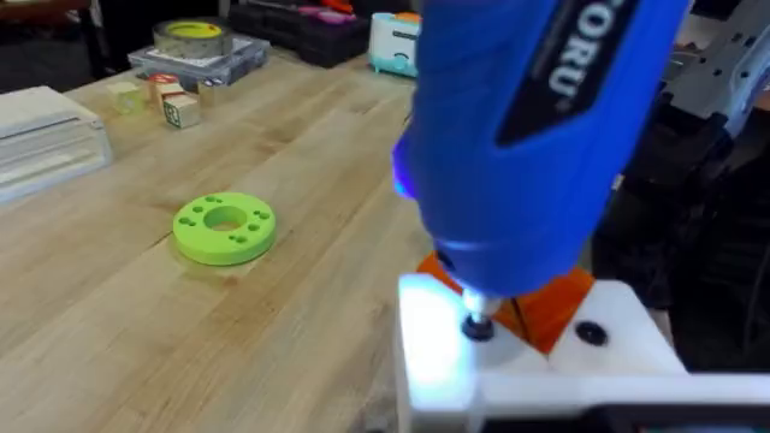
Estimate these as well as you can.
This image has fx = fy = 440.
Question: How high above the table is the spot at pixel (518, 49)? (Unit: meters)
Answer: about 0.260 m

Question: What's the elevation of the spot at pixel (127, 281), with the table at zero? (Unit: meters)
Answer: about 0.000 m

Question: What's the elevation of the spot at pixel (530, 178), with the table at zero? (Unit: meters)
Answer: about 0.239 m

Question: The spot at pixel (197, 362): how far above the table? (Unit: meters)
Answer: about 0.000 m

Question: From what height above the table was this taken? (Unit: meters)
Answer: about 0.279 m

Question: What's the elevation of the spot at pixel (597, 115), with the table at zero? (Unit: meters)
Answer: about 0.252 m

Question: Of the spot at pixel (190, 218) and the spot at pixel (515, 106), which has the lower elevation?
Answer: the spot at pixel (190, 218)

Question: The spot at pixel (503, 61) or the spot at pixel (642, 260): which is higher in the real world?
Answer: the spot at pixel (503, 61)

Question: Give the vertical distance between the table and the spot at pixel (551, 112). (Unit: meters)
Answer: about 0.252 m

